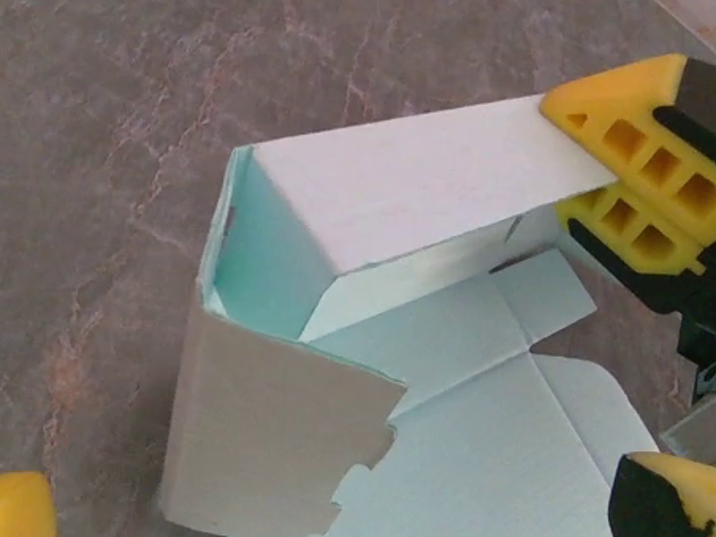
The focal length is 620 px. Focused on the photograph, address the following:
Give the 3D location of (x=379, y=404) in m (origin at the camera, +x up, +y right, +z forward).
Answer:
(-0.025, 0.004, 0.114)

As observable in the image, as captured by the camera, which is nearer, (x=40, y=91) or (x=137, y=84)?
(x=40, y=91)

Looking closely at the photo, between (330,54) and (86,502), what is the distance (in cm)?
23.6

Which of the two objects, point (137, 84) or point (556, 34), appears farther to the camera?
point (556, 34)

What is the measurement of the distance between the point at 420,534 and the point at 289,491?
0.098m

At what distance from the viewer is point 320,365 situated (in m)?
0.108

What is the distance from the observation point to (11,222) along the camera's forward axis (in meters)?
0.201

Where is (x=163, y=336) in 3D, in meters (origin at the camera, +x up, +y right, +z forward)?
(-0.023, -0.066, 0.208)

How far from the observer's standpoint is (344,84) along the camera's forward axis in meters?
0.311

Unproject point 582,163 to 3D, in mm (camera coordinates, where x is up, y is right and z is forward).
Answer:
(29, 62, 177)

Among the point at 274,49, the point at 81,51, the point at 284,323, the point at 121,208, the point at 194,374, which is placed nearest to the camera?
the point at 194,374

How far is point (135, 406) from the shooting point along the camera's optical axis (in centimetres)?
19.4

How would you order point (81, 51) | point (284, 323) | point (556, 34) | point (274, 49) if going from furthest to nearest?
1. point (556, 34)
2. point (274, 49)
3. point (81, 51)
4. point (284, 323)

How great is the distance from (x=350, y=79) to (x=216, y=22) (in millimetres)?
72

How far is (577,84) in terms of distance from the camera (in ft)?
0.618

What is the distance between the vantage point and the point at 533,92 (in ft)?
1.274

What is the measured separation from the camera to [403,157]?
0.492 feet

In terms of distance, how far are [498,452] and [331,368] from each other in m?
0.165

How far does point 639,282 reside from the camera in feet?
0.610

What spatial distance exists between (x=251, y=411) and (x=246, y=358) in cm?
1.5

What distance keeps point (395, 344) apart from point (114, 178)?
0.412ft

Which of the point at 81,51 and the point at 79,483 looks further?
the point at 81,51

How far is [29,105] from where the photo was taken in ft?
0.736
